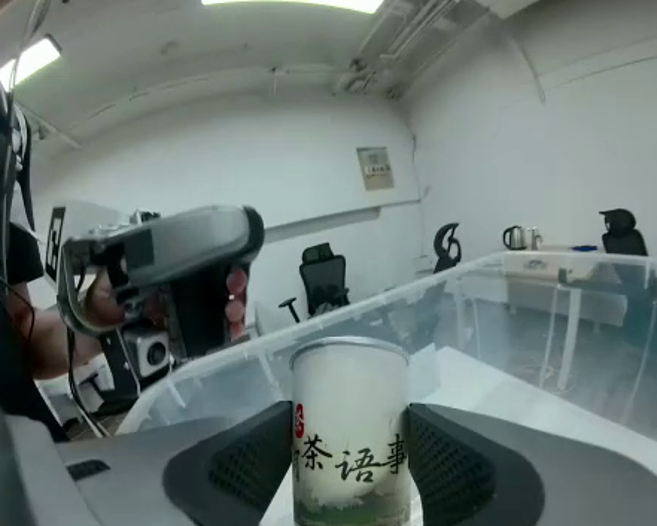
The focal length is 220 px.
Give the depth of point 429,164 relative to the camera.
Answer: around 2.69 m
Give the depth of point 456,194 relative to the camera.
Answer: around 2.44 m
Give the depth of point 370,157 relative to the camera.
Answer: around 2.67 m
Give the depth of point 265,154 relative to the camera.
Answer: around 2.28 m
Give the depth of point 371,234 relative to the camera.
Answer: around 2.75 m
Give the depth of point 355,140 relative to the camera.
Answer: around 2.60 m
